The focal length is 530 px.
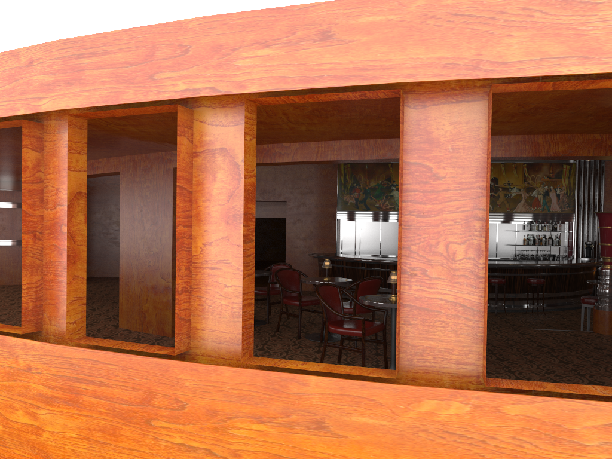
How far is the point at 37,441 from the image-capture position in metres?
3.41

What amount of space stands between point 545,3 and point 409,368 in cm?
187

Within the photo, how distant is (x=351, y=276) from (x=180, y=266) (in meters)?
9.98

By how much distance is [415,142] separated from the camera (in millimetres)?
2759

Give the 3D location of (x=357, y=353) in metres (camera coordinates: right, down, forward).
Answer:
(0.56, 1.26, 5.74)

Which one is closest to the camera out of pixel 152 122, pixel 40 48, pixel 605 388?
pixel 605 388

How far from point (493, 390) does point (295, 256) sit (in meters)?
12.0

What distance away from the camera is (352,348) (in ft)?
15.7

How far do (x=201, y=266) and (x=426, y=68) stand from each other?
1670 millimetres

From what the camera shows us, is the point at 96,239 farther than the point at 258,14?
Yes

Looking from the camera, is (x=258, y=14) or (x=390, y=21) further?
(x=258, y=14)

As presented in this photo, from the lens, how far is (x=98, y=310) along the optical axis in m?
8.33

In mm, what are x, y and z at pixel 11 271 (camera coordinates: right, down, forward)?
(-6404, 757, 11530)

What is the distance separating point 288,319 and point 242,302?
16.3 ft

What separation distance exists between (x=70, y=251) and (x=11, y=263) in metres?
9.51

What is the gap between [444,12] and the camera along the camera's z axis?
2503 millimetres

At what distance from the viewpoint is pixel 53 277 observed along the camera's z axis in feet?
12.0

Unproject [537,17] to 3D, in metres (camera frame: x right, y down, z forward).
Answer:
(1.05, -1.00, 2.41)

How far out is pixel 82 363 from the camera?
3.24 meters

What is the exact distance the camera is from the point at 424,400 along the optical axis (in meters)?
2.55

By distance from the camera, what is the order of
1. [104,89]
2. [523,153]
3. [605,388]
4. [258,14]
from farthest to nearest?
[523,153]
[104,89]
[258,14]
[605,388]

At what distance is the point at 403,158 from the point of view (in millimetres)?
2770

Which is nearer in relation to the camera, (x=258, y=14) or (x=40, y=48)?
(x=258, y=14)
